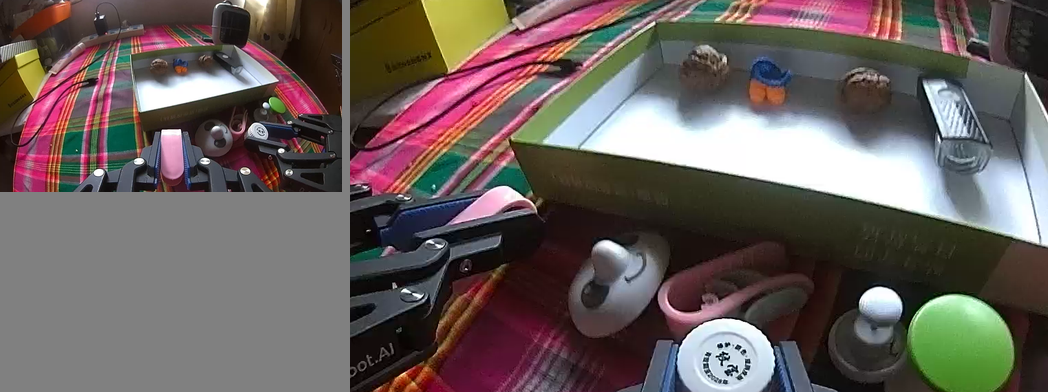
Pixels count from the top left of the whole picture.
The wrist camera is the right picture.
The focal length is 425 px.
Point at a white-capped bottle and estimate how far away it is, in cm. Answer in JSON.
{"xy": [724, 368], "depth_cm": 10.9}
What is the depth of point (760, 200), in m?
0.141
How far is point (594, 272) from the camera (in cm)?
14.1
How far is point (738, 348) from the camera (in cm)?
11.3
